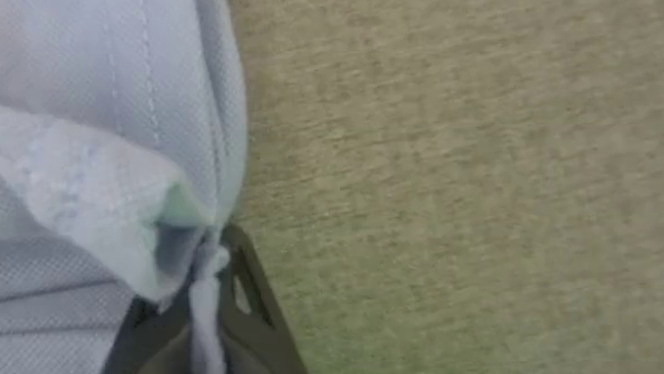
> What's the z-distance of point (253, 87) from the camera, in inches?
4.2
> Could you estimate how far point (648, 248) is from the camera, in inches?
4.8
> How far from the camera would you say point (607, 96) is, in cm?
12.1
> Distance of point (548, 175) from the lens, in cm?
11.8
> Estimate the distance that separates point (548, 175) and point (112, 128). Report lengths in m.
0.082
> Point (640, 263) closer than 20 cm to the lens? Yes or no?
Yes
